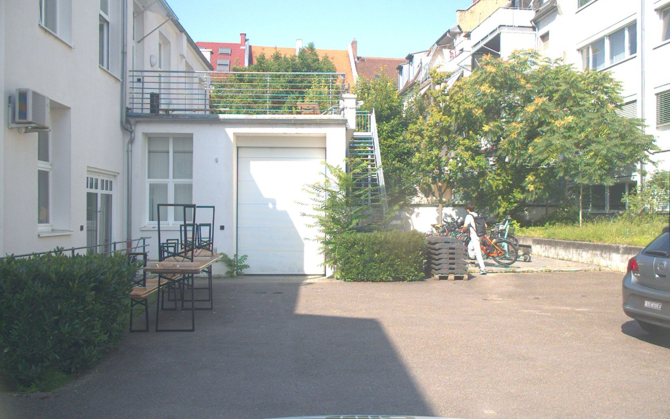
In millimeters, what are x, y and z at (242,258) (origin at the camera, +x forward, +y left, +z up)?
(15371, 2667, -1366)

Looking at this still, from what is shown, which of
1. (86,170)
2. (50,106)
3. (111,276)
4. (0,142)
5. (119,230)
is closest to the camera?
(111,276)

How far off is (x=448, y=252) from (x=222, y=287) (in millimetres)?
5262

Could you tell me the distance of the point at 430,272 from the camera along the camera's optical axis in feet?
47.2

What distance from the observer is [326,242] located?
47.4 ft

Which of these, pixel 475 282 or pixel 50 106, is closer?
pixel 50 106

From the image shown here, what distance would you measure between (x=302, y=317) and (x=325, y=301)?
1674 millimetres

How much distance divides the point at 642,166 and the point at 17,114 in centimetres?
2140

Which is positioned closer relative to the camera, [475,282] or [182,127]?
[475,282]

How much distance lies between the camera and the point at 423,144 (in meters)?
23.3

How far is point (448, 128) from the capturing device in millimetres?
22203

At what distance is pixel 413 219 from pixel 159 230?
561 inches

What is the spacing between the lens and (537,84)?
21.8 meters

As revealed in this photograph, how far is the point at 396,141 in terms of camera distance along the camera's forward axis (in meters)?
26.1

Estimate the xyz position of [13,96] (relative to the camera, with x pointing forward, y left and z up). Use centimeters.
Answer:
(922, 534, 170)

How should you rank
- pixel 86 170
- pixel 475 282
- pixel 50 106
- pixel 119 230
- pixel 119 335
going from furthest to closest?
pixel 119 230 > pixel 475 282 > pixel 86 170 > pixel 50 106 > pixel 119 335

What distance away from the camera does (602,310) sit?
30.0 ft

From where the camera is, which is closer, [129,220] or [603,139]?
[129,220]

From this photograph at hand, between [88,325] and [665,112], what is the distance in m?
22.9

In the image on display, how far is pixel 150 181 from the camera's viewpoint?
15.1 meters

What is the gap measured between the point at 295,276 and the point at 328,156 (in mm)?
3236

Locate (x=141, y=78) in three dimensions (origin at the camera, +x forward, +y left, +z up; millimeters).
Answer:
(16657, 5896, 3600)

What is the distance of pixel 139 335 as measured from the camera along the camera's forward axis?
6877 millimetres
